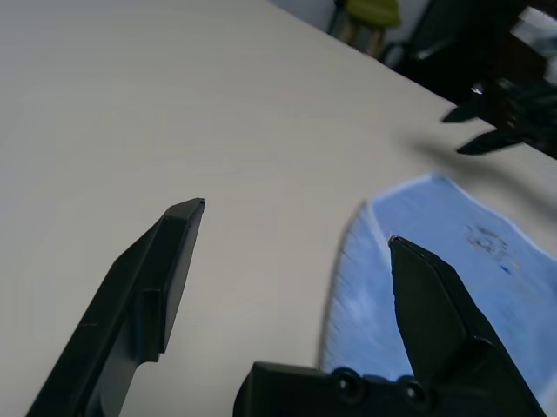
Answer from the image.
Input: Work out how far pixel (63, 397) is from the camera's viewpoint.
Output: approximately 0.055m
